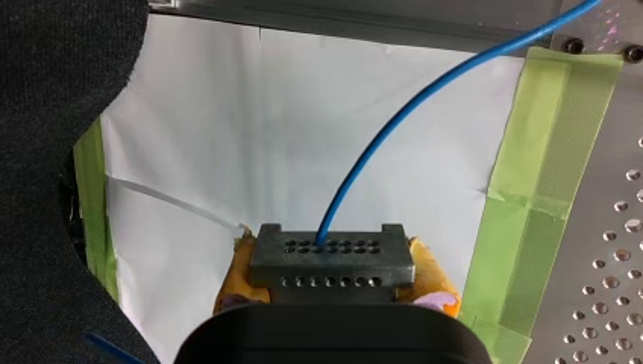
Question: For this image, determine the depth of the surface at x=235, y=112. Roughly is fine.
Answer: approx. 39 centimetres

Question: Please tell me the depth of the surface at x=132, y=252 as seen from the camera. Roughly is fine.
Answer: approx. 51 centimetres

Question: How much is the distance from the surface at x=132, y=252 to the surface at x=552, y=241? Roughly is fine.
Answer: approx. 42 centimetres

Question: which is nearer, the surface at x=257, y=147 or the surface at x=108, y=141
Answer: the surface at x=257, y=147

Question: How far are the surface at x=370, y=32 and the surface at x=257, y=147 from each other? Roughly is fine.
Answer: approx. 14 centimetres

